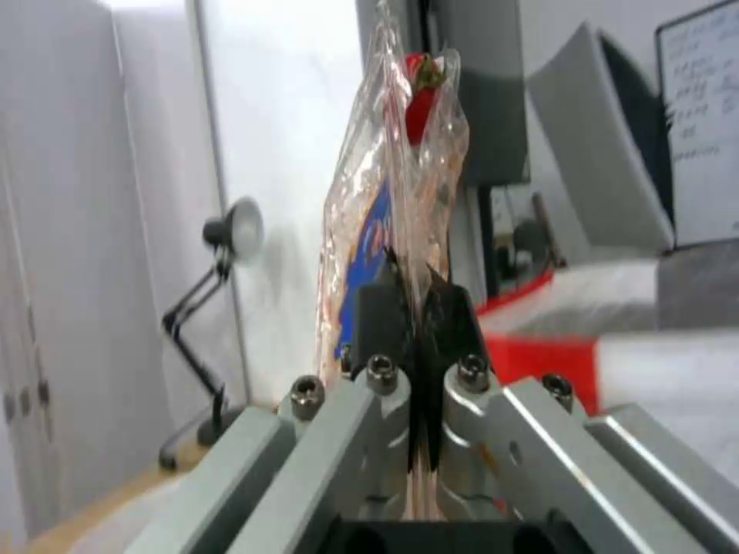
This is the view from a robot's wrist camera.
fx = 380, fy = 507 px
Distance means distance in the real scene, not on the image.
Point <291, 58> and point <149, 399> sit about 95.0 cm from each other.
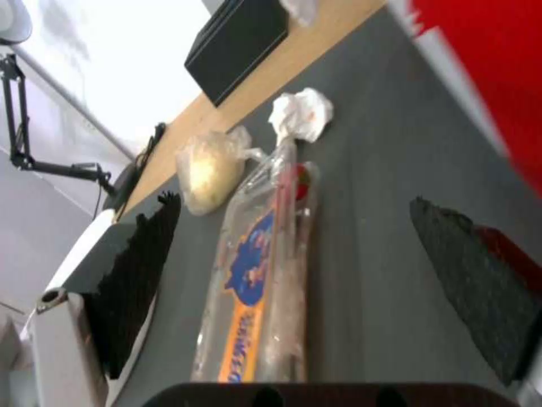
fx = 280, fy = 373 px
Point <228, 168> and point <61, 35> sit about 71.4 cm from each other.
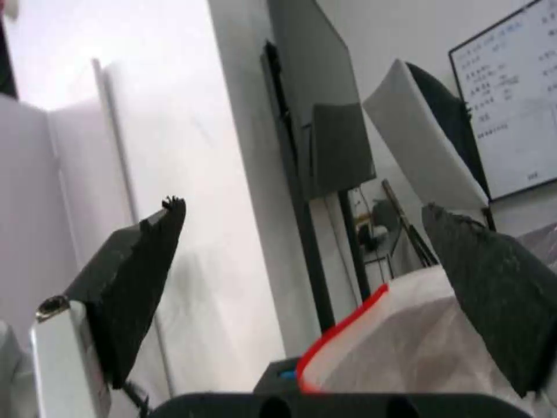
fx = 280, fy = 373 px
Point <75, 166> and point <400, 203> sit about 252.7 cm from each other.
